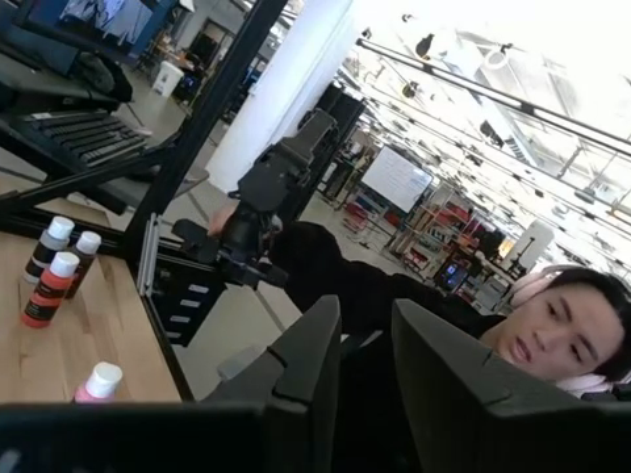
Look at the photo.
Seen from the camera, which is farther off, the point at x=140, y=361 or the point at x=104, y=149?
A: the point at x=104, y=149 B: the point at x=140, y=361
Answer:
A: the point at x=104, y=149
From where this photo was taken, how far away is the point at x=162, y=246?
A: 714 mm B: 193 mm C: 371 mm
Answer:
A: 714 mm
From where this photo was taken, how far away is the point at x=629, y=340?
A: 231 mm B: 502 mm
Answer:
B: 502 mm
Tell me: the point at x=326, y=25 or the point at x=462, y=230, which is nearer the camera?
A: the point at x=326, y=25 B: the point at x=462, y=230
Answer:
A: the point at x=326, y=25
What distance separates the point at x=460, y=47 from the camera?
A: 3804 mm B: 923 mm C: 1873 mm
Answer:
A: 3804 mm
